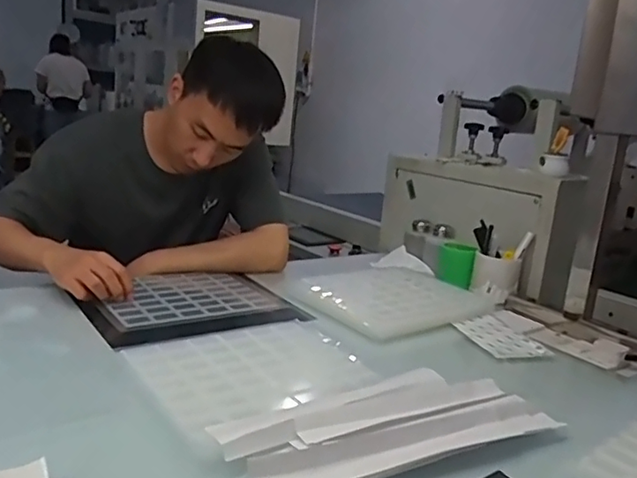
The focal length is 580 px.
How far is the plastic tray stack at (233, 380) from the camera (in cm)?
70.8
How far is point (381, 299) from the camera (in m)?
1.069
